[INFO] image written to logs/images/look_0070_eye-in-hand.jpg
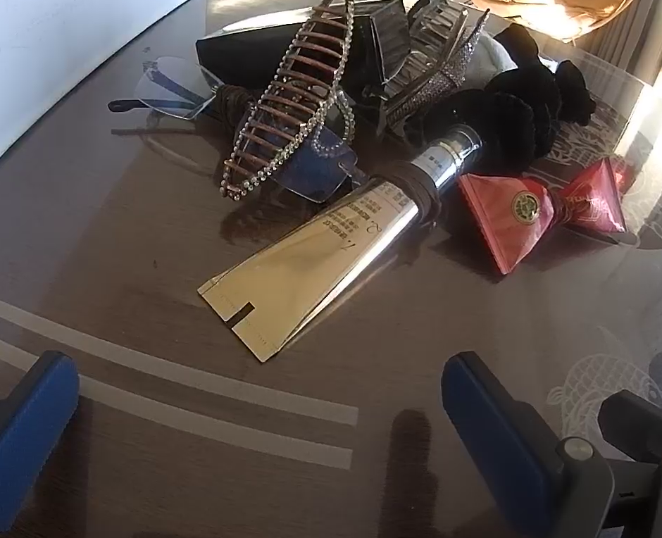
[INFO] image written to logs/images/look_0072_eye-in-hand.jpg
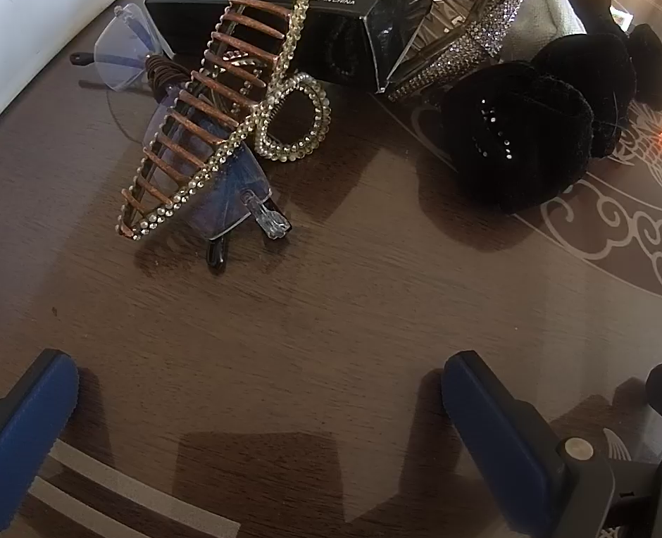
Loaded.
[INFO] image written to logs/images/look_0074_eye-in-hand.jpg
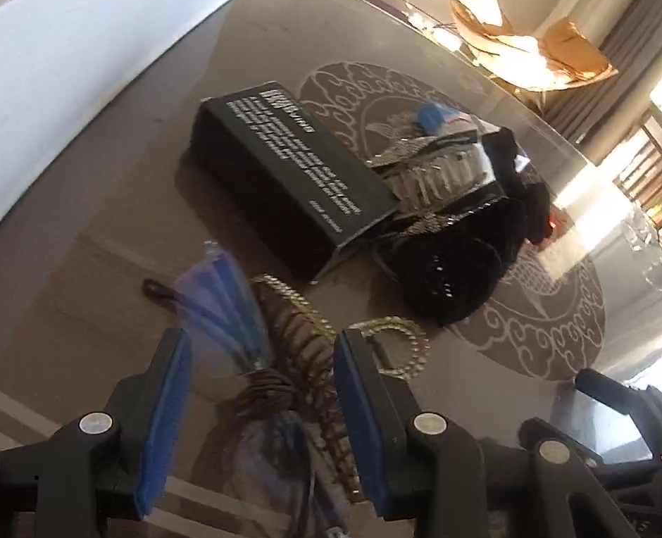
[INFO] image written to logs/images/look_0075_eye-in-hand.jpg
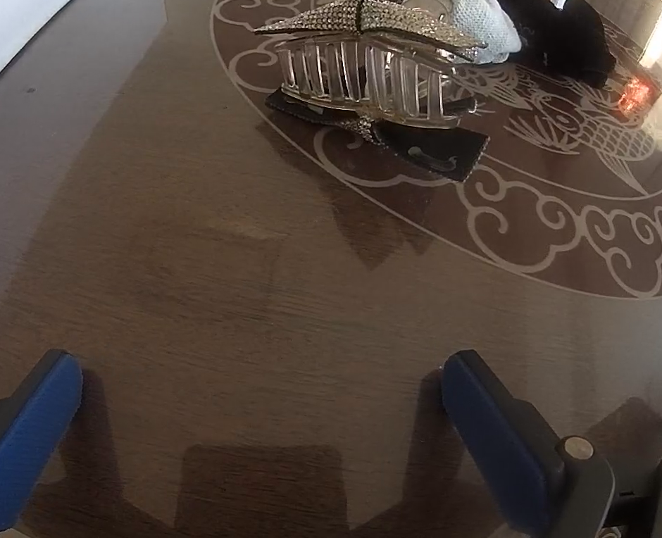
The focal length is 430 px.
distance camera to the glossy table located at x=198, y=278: 12.9 cm
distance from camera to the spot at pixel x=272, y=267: 13.5 cm
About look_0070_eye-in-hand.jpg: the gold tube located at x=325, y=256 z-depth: 11.6 cm
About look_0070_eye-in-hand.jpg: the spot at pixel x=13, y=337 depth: 9.3 cm
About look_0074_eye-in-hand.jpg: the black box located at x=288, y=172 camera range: 18.6 cm
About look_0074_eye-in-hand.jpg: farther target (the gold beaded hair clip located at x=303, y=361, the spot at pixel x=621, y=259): The spot at pixel x=621, y=259
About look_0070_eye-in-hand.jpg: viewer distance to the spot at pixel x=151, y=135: 16.0 cm
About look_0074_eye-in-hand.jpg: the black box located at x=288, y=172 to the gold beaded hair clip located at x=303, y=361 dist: 8.3 cm
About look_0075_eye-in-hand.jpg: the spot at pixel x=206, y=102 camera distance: 16.5 cm
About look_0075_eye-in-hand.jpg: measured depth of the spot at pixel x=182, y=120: 15.8 cm
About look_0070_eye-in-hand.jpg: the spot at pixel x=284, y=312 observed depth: 11.0 cm
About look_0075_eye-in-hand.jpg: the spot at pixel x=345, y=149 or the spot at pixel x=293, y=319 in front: The spot at pixel x=293, y=319
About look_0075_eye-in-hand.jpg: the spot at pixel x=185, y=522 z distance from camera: 9.6 cm
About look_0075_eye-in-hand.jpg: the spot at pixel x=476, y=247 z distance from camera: 15.0 cm
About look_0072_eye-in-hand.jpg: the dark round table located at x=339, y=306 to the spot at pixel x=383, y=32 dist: 8.7 cm
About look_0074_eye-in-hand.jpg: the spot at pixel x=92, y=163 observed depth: 17.6 cm
